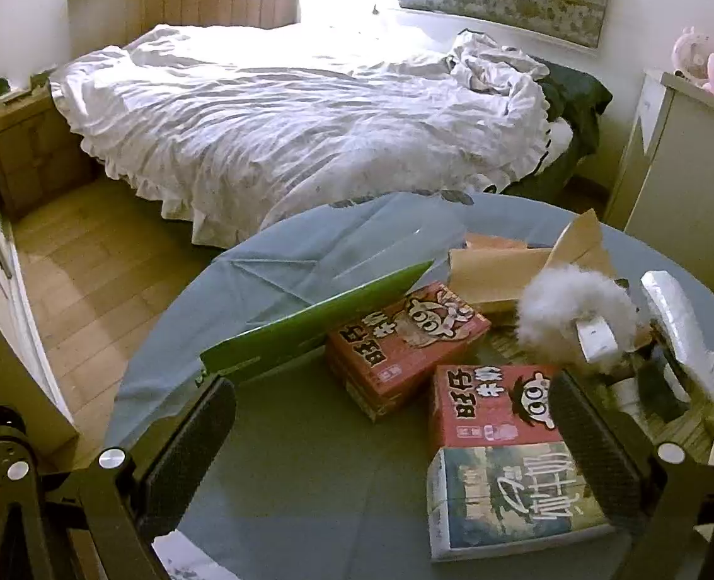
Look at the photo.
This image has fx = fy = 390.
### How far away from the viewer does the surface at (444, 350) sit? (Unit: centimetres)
20.3

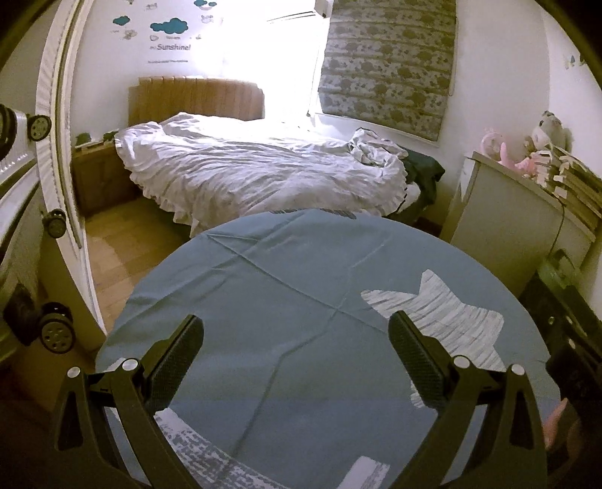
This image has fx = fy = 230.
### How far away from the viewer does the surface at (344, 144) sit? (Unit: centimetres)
158.0

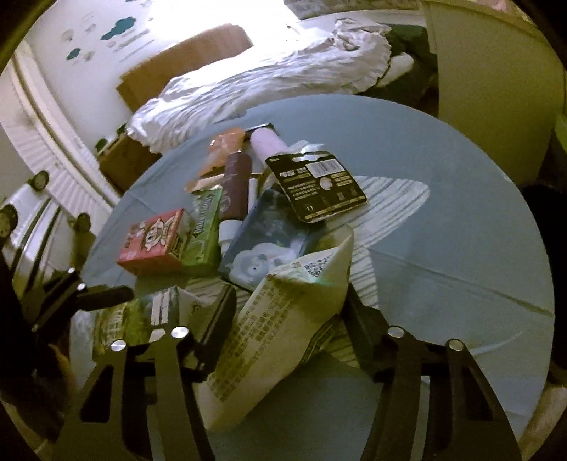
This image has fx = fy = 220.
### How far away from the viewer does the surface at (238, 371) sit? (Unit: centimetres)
8.9

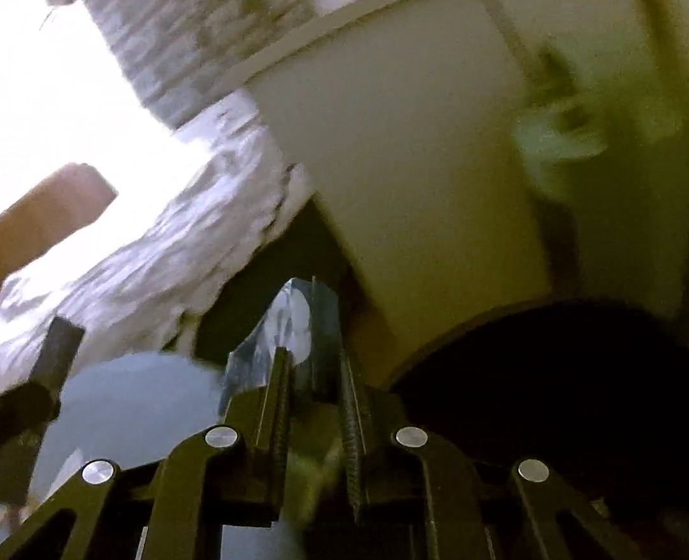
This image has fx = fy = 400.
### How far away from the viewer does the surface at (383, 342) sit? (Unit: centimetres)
103.3

